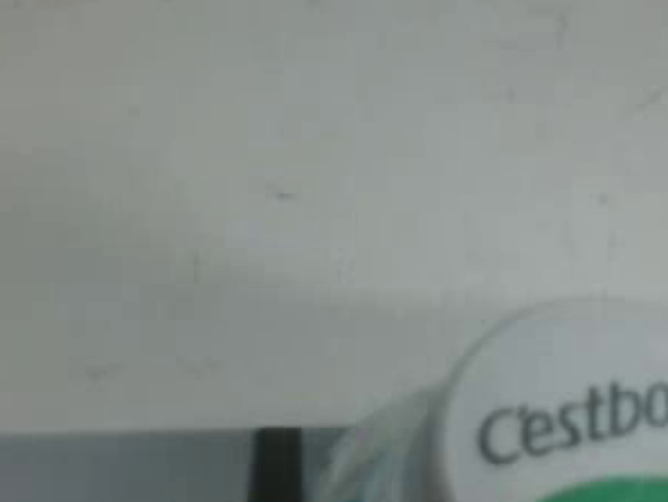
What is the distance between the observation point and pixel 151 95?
343 mm

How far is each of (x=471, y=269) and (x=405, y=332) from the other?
0.077 feet

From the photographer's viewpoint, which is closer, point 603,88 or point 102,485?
point 102,485

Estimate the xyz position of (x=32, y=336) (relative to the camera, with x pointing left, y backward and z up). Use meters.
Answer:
(0.071, -0.315, -0.020)

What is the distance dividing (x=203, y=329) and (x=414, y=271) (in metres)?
0.054

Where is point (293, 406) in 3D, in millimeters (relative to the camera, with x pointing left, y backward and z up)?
(9, -316, -36)

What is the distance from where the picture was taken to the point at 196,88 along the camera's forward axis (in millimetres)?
345

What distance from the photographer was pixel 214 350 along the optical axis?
319 mm

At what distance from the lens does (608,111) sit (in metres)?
0.356

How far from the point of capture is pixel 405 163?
34.4cm

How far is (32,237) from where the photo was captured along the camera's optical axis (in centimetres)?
32.5

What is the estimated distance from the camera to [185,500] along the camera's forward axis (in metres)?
0.283

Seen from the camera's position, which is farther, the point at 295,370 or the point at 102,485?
the point at 295,370

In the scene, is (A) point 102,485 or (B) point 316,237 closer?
(A) point 102,485

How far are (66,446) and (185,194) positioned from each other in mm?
101

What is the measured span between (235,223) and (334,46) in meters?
0.057

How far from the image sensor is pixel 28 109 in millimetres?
338
